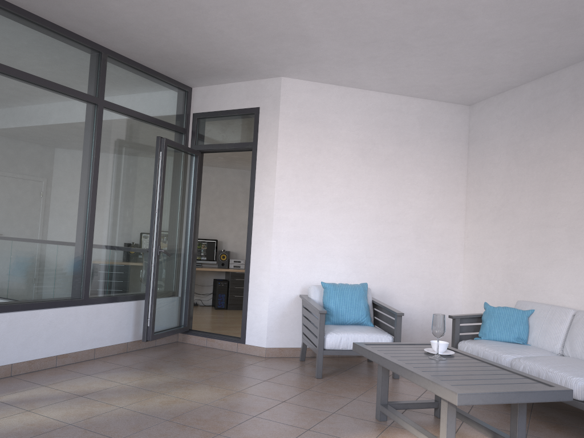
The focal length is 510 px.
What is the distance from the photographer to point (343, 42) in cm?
431

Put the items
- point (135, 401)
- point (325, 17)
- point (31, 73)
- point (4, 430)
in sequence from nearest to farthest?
1. point (4, 430)
2. point (135, 401)
3. point (325, 17)
4. point (31, 73)

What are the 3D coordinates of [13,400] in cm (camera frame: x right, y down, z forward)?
(-187, 122, 341)

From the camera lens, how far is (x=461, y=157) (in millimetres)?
5878

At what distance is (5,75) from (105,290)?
2066 mm

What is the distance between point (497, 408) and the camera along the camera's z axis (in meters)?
3.86

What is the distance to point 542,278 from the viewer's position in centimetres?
469

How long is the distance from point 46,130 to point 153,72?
4.75 feet

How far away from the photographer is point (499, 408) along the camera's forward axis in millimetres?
3848

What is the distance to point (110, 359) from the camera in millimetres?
4708

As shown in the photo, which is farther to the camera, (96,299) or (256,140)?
(256,140)

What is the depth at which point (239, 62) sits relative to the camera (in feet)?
16.2

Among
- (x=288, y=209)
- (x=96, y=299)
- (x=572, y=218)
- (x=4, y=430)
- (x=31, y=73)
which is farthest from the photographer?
(x=288, y=209)

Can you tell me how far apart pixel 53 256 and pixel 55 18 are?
77.9 inches

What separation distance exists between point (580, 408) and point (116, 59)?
4.77 m

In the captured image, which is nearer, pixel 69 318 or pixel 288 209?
pixel 69 318

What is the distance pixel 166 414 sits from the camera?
10.8 ft

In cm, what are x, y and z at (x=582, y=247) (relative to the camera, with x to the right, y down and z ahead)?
(246, 24, 429)

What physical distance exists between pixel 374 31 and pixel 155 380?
332cm

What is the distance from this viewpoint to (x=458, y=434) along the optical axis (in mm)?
3248

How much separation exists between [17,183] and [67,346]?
57.3 inches

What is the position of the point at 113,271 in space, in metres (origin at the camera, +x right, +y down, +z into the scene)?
(-1.73, 0.51, 4.92)

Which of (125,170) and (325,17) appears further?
(125,170)
